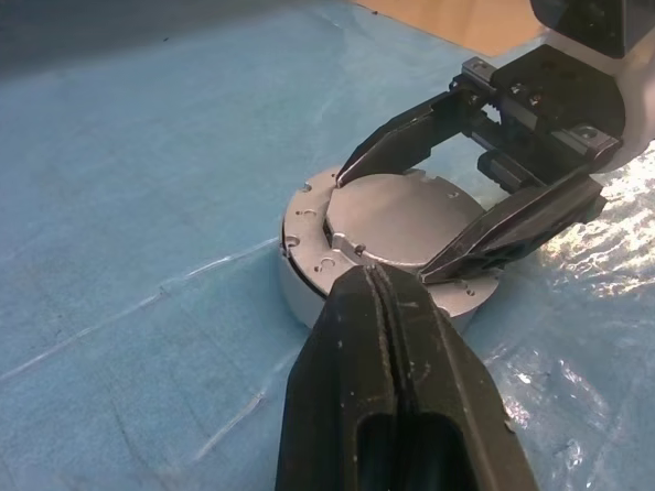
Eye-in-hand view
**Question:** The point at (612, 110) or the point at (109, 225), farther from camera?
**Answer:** The point at (109, 225).

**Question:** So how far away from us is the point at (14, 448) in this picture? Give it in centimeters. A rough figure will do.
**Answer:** 14 centimeters.

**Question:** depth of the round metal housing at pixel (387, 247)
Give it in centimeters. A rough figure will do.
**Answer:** 17 centimeters.

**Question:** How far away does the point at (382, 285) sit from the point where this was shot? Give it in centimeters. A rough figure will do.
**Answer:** 8 centimeters.

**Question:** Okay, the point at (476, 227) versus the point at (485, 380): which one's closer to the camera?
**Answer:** The point at (485, 380).

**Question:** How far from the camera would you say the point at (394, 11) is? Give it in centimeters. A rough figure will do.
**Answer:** 46 centimeters.

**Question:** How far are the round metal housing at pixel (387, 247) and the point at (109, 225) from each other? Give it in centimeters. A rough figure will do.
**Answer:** 14 centimeters.

